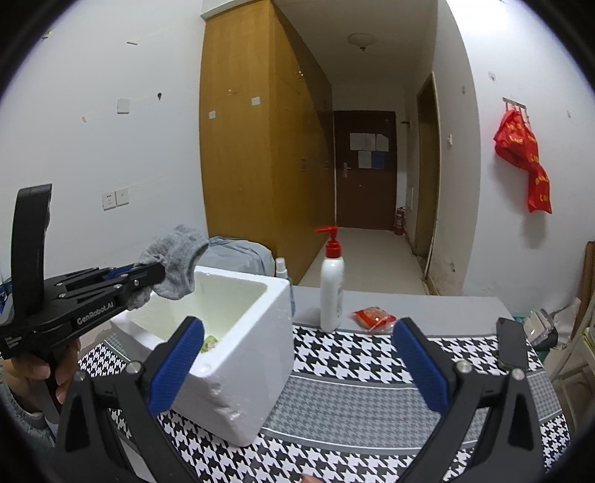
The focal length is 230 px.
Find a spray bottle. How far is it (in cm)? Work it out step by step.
Location: (333, 265)
Edge pixels: (320, 279), (343, 278)
Size in pixels = √((343 − 320)² + (279 − 278)²) = 23 px
Physical size ≈ 4.0 cm
Distance from the camera = focal length × physical size ÷ size in pixels = 230 × 4.0 ÷ 23 = 40.0 cm
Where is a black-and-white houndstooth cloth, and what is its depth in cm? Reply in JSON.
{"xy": [350, 356], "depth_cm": 35.8}
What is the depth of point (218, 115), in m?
1.347
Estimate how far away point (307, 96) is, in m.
1.973
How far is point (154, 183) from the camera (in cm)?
114.9
